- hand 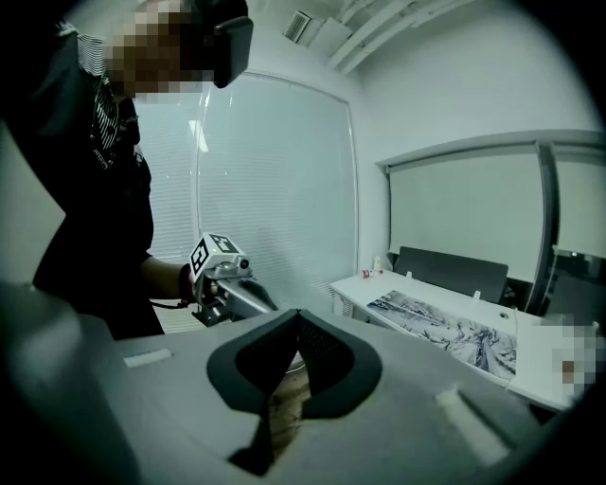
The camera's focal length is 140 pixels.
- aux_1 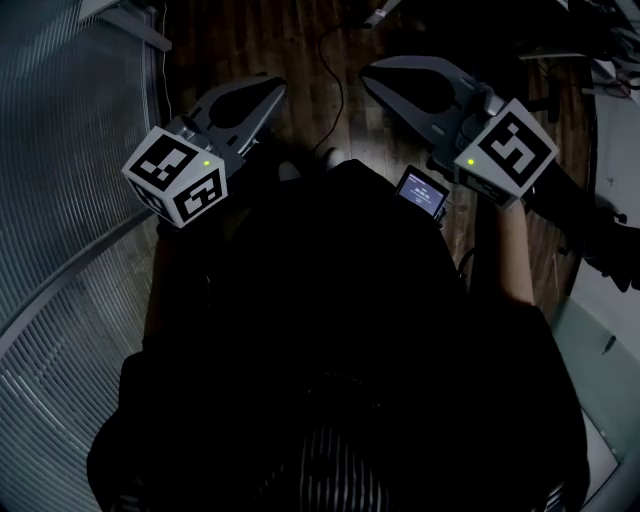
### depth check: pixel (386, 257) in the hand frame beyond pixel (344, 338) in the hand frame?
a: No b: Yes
b

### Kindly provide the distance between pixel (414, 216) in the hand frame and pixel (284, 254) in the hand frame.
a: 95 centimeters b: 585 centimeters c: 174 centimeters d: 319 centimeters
a

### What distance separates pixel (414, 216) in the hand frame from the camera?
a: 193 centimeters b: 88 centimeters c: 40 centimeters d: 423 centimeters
b

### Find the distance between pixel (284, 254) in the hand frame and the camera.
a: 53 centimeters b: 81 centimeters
b

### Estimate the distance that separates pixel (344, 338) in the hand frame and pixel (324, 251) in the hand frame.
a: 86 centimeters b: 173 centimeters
a

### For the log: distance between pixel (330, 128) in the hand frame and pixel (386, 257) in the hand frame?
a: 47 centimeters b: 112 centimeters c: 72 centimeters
b

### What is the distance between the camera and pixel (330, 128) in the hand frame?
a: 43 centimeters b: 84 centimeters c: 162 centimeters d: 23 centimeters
b

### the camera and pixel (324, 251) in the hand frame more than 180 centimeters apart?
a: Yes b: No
b

